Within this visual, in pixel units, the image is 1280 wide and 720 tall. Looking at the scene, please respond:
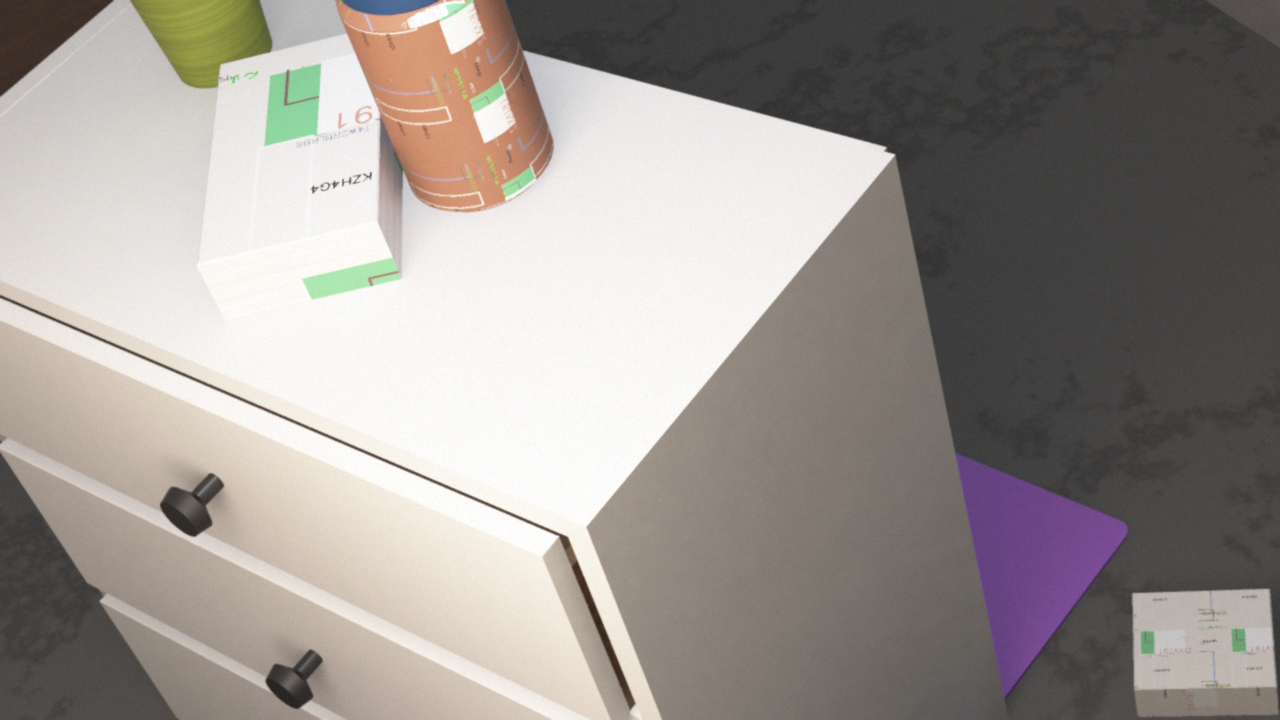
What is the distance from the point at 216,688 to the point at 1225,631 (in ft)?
2.012

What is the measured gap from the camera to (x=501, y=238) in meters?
1.013

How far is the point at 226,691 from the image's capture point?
4.317 ft

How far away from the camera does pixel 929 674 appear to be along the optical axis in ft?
3.886

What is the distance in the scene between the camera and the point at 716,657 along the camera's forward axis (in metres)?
0.988

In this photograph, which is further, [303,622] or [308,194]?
[303,622]

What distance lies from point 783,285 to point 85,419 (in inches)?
15.66

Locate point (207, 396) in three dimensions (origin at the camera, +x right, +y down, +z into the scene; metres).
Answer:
(-0.204, 0.017, 1.007)

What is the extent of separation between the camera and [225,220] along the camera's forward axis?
1.011 meters

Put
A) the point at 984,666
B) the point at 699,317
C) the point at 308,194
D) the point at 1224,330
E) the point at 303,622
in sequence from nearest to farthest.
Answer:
the point at 699,317 < the point at 308,194 < the point at 303,622 < the point at 984,666 < the point at 1224,330

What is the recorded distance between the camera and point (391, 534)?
3.188ft

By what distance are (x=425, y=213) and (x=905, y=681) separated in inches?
14.56

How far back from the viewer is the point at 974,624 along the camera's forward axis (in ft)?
3.984

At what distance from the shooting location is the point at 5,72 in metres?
3.565

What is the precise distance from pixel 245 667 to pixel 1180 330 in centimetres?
67.6

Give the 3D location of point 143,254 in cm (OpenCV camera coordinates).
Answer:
(-24.8, -5.3, 107.0)

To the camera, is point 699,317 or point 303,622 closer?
point 699,317

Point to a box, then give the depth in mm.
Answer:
(298, 182), 1018 mm
